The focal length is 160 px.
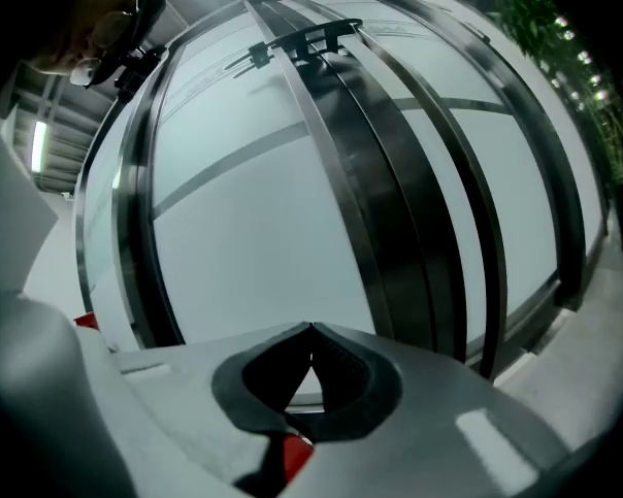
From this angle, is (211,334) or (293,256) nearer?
(293,256)

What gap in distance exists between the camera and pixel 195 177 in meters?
0.346

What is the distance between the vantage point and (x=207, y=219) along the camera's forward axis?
0.338m

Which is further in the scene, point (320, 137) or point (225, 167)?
point (225, 167)

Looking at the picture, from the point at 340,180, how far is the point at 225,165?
0.301m

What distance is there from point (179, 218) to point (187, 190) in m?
0.080

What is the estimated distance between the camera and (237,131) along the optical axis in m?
0.324

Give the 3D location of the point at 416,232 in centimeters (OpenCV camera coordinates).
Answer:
(20.6, -3.2, 27.1)

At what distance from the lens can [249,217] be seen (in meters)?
0.318

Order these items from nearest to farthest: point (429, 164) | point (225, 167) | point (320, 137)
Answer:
point (320, 137) → point (429, 164) → point (225, 167)

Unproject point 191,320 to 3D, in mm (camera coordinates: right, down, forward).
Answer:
(-348, 207, 366)

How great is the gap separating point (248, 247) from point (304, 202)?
154mm

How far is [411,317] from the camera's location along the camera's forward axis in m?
0.279

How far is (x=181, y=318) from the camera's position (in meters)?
0.375

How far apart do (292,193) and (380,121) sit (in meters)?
0.256

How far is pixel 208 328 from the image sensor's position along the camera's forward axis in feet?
1.163

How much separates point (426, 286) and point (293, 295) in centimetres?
27.4

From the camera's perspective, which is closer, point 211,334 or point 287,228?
point 287,228

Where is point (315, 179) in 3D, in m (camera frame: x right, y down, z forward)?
(0.007, -0.137, 0.292)

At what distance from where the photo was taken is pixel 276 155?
0.999 ft

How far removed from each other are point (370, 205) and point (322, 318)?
0.244 m

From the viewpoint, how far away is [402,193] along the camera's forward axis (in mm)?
271

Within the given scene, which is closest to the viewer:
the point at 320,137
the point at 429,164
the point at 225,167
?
the point at 320,137
